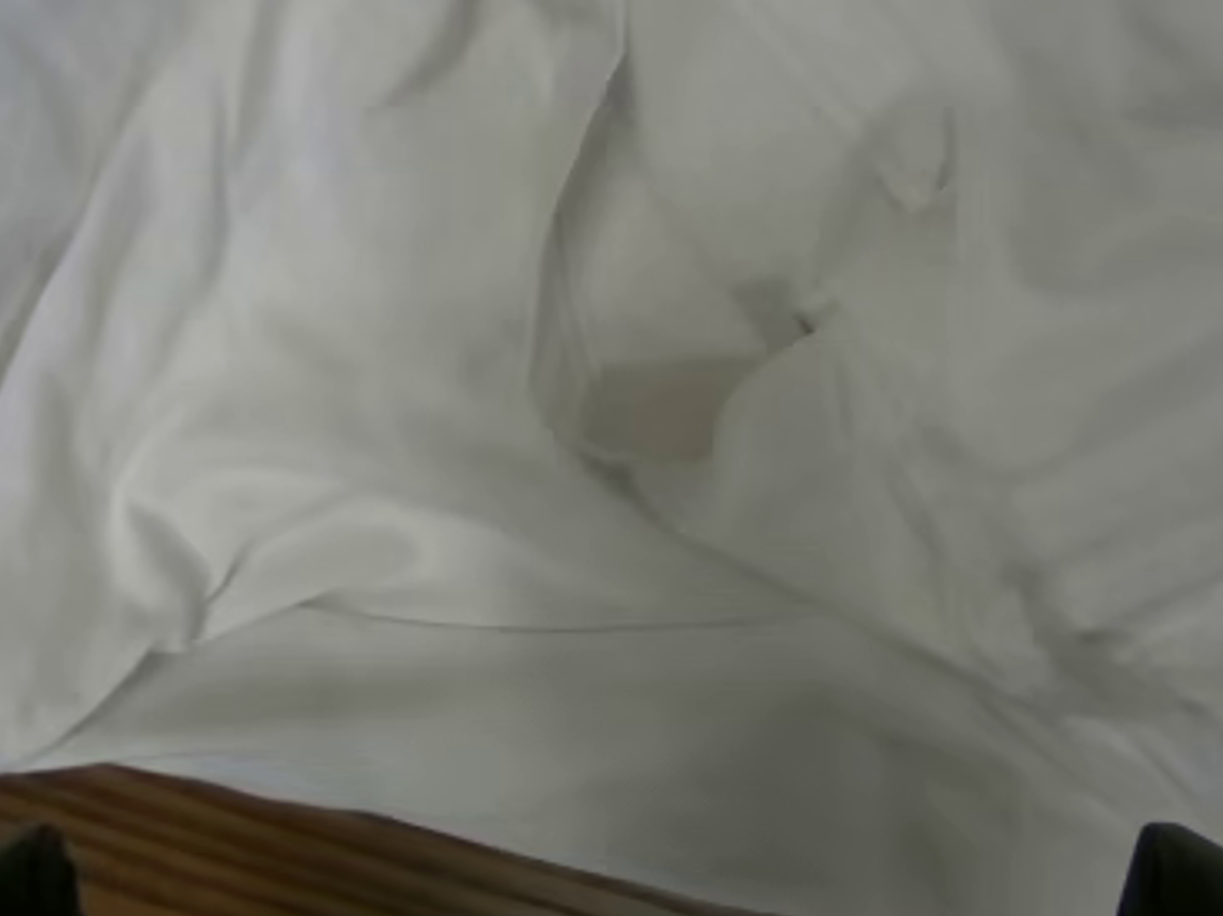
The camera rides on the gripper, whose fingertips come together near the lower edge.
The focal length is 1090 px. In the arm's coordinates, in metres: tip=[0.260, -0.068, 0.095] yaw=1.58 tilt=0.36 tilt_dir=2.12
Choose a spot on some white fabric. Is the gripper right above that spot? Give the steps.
White fabric: pixel (758, 398)
Spot straight below the gripper: (416, 527)
Error right in the picture: about 0.066 m
Error up in the picture: about 0.021 m
Picture right, in the arm's axes = (cos(yaw), sin(yaw)) = (cos(1.58), sin(1.58)) = (-0.009, 1.000)
Picture up, in the arm's axes = (-sin(yaw), cos(yaw)) = (-1.000, -0.009)
Move = error right * picture right + error up * picture up = 0.066 * (-0.009, 1.000) + 0.021 * (-1.000, -0.009) = (-0.022, 0.066) m
New position = tip + move = (0.260, -0.068) + (-0.022, 0.066) = (0.238, -0.002) m
Length of the move = sqrt((-0.022)^2 + 0.066^2) = 0.070 m
Lined up (within 0.02 m)? 0.070 >= 0.02, so no
